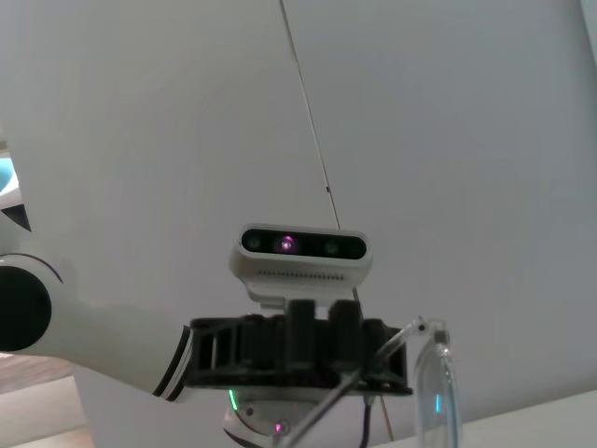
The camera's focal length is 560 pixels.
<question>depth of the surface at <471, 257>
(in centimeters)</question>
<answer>around 80.6cm</answer>
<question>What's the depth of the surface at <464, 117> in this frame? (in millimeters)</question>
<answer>around 785mm</answer>
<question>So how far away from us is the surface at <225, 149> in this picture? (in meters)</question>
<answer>around 0.782m</answer>
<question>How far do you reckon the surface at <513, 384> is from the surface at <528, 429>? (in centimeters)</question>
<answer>around 8.3cm</answer>
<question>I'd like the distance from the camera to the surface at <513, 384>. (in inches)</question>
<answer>around 32.5in</answer>
